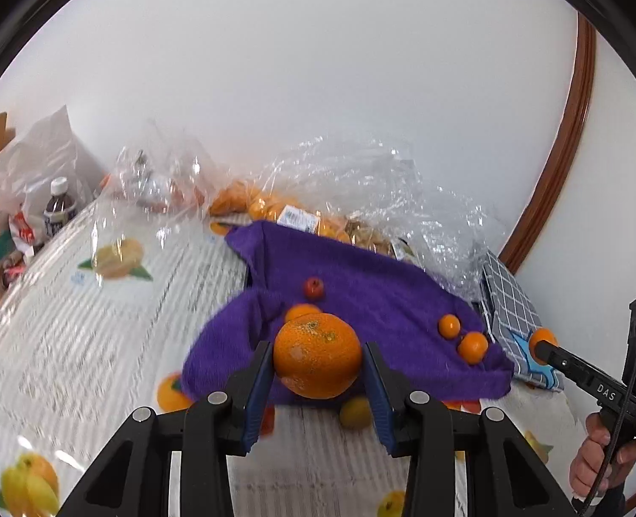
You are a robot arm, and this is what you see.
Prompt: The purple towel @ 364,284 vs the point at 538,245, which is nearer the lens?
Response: purple towel @ 364,284

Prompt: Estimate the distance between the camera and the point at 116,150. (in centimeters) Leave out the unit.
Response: 36.7

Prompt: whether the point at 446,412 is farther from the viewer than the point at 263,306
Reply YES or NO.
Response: NO

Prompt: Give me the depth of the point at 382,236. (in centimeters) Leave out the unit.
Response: 42.0

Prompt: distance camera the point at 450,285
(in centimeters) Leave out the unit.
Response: 38.2

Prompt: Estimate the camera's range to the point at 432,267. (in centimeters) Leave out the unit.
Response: 40.1

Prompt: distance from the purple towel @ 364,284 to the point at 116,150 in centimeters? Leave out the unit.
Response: 52.2

